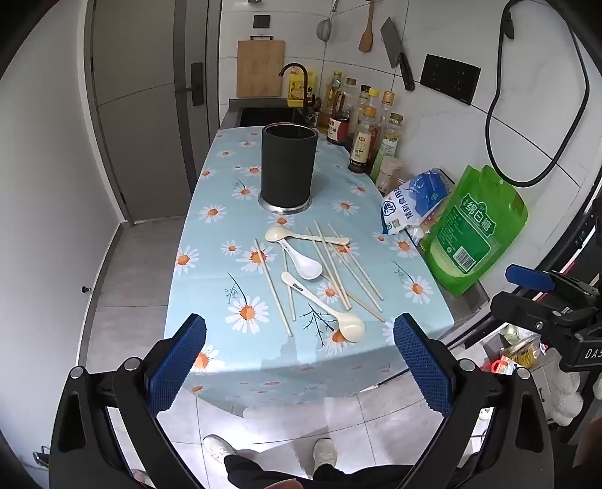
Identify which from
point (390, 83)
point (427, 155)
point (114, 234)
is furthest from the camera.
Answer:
point (114, 234)

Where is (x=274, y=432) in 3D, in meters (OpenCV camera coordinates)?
(-0.129, 0.837, 0.832)

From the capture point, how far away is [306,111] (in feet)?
3.535

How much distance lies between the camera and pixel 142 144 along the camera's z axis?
1.158 meters

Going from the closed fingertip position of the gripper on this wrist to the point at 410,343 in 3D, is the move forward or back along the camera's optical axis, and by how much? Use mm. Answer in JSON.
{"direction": "back", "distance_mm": 39}

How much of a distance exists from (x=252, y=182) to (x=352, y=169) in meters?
0.291

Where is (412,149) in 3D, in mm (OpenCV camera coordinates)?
(282, -262, 507)

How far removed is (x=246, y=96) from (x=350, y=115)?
769 millimetres

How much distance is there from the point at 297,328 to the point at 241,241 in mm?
191

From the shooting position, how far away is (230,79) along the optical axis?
101.1cm

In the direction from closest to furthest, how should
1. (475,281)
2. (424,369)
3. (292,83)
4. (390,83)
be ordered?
(424,369), (475,281), (390,83), (292,83)

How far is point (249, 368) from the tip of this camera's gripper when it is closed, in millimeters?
191

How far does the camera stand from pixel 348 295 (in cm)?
35.8

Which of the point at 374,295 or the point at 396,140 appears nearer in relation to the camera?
the point at 374,295

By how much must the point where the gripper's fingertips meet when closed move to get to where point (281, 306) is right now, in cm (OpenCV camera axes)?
(-3.1, 4.5, 20.1)

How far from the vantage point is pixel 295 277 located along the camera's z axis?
0.372m

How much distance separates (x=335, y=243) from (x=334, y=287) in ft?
0.311

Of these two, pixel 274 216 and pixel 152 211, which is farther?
pixel 152 211

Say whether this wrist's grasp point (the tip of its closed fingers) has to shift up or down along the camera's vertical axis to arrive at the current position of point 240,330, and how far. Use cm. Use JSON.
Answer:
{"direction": "down", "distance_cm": 7.4}

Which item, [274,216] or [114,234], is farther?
[114,234]

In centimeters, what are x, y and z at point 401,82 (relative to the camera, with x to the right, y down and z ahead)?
(27.3, -46.7, 47.1)

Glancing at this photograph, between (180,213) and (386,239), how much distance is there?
1.694 m

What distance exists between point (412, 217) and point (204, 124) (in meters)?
1.336

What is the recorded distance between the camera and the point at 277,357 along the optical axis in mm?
281

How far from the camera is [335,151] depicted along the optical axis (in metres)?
0.728

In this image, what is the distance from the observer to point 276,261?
0.389 metres

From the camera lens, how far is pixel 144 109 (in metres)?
0.988
